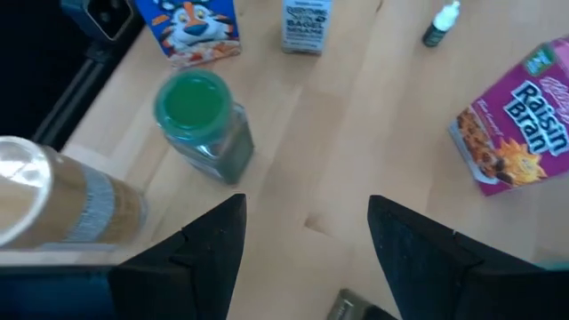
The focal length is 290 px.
From the camera's view, does putting your hand on the left side of the cork-banded jar at (61, 209) and pushing move the cork-banded jar at (61, 209) toward the green-lidded jar at (204, 124)? Answer: yes
After releasing the cork-banded jar at (61, 209), which way in the camera image should the wrist move to get to the green-lidded jar at (204, 124), left or right? Answer: right
